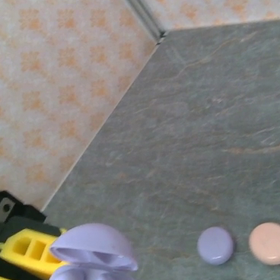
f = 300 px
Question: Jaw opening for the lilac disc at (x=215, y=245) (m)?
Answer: about 0.048 m

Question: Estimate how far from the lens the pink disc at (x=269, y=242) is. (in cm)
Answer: about 35.5 cm

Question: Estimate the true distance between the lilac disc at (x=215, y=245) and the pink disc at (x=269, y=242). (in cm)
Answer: about 6.9 cm

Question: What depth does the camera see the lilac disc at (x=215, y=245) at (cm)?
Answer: about 39.2 cm

